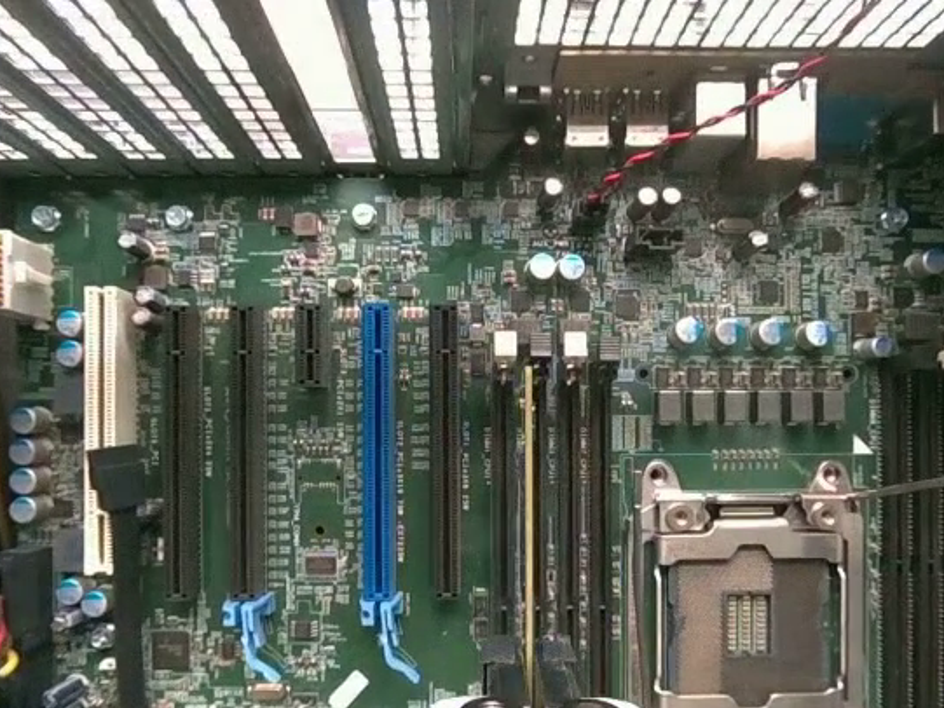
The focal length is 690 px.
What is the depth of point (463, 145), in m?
0.20
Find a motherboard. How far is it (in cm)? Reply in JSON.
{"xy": [442, 417], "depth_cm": 21.2}
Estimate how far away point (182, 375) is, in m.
0.21
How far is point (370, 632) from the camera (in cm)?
21.7
